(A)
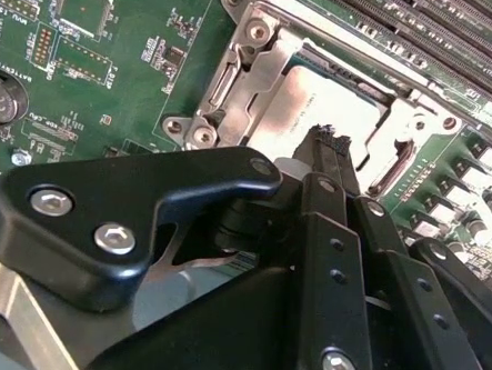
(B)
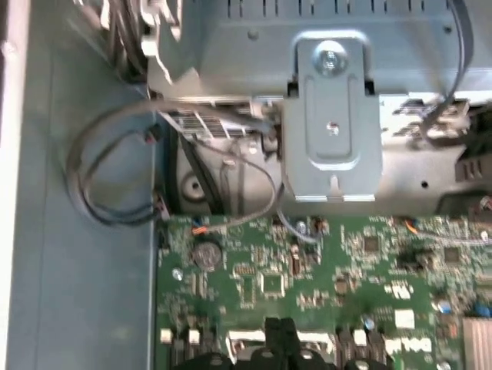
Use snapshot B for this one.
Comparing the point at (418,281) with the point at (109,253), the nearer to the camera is the point at (109,253).
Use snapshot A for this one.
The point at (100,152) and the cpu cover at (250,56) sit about 7.8 centimeters from each other.
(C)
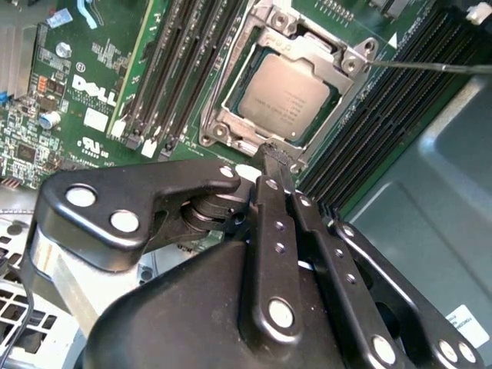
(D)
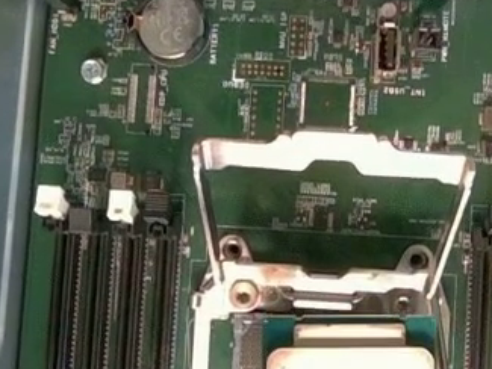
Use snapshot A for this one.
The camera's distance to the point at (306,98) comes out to 15.9 centimeters.
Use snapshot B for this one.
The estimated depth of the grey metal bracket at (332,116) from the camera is 15.2 centimeters.
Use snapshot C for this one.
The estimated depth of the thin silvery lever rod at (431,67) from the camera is 12.5 centimeters.
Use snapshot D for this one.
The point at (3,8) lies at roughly 17.3 centimeters from the camera.
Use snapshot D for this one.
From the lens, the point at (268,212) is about 18.2 centimeters away.
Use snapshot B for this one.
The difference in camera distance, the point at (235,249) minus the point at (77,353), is 9.3 centimeters.
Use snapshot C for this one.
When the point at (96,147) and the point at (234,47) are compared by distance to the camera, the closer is the point at (234,47).
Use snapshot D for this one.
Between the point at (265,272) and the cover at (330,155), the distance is 5.6 centimeters.
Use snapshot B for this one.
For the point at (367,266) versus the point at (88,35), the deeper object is the point at (367,266).
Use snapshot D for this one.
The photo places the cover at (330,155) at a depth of 12.5 centimeters.
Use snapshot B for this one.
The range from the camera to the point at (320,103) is 15.3 centimeters.
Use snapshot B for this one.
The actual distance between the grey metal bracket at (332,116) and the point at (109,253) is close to 14.1 centimeters.
